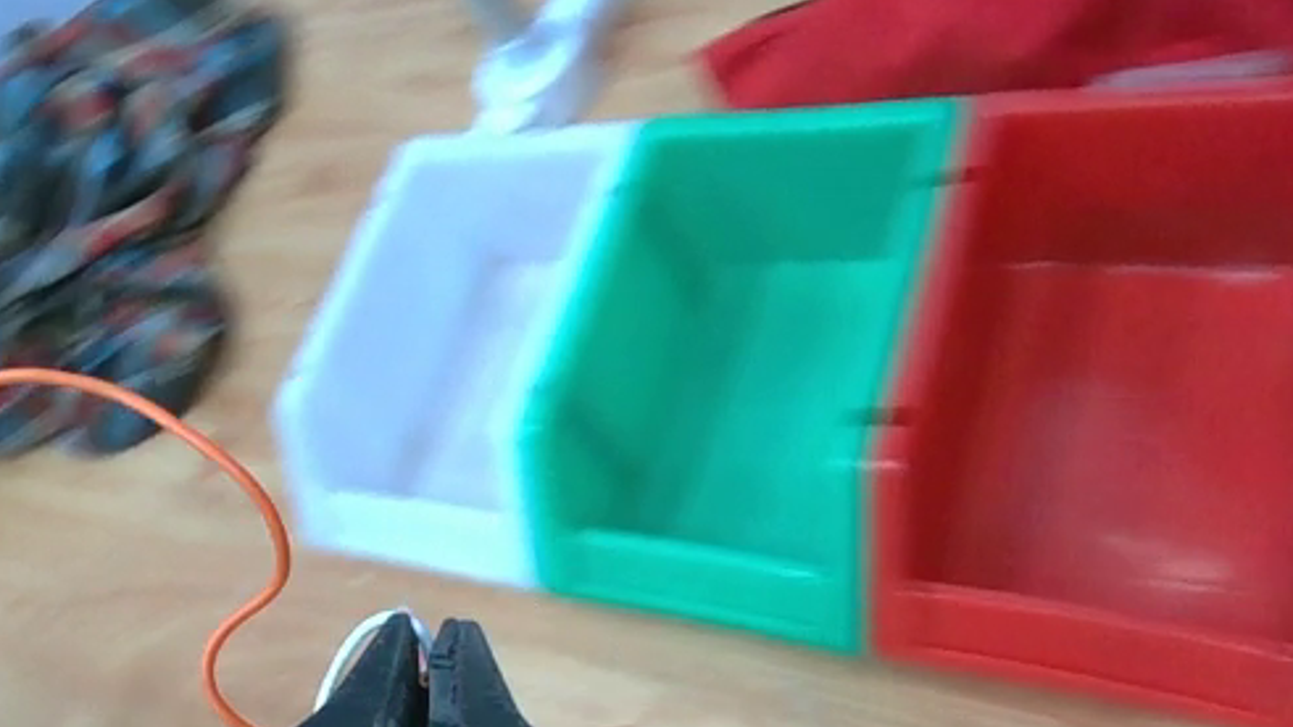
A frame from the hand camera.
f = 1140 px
Relative to the white plastic bin seen at (412, 377), which way is the green bin seen at (720, 356) in the photo: right or left?
Right.
What is the camera-frame offset (left/right, up/down, forward/back) of the plaid cloth seen at (46, 272) relative to the white plastic bin seen at (412, 377)? Report lengths in centimetres.
Left 21.3 centimetres, then up 7.2 centimetres, then forward 12.1 centimetres.
